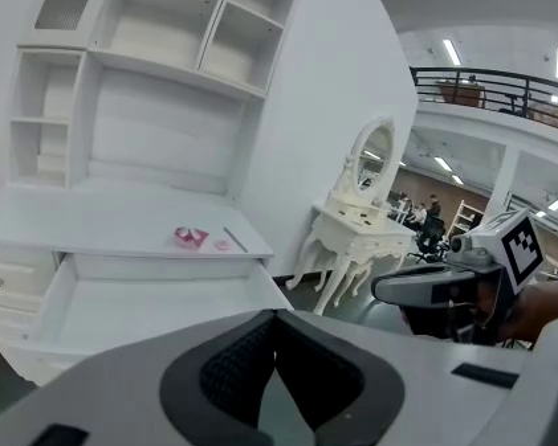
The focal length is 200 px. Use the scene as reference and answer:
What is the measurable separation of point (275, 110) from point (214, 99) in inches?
13.71

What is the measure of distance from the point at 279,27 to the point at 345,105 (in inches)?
30.93

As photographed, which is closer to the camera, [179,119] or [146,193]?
[146,193]

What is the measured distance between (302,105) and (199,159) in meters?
0.696

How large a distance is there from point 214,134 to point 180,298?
2.574 feet

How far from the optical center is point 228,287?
610 mm

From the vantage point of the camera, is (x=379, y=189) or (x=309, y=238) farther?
(x=379, y=189)

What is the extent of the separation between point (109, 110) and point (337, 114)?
1.335m

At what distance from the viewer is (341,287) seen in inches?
68.36

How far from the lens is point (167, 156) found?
2.824ft

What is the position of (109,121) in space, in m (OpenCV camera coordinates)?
(-0.755, -0.448, 0.660)

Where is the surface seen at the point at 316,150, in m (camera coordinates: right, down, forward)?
(0.253, -0.492, 1.292)

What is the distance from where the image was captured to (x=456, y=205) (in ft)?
15.900

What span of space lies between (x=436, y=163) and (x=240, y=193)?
237.70 inches

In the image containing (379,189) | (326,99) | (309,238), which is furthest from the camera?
(379,189)

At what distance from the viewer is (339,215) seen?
140.3 centimetres

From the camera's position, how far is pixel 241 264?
650 millimetres

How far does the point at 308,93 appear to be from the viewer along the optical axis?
107.7cm

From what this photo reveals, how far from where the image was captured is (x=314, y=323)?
0.090 m

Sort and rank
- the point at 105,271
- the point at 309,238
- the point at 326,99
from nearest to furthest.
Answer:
1. the point at 105,271
2. the point at 326,99
3. the point at 309,238

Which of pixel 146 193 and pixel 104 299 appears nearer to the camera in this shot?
pixel 104 299

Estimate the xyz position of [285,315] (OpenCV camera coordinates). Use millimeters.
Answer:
(4, 48, 98)

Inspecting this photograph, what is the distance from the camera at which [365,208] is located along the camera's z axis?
1.579 m
